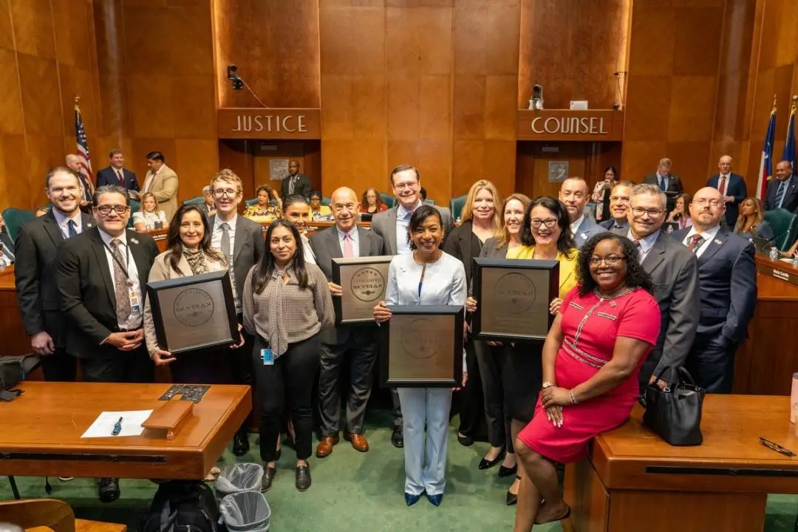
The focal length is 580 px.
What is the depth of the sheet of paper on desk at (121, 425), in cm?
257.8
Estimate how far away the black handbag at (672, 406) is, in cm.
235.7
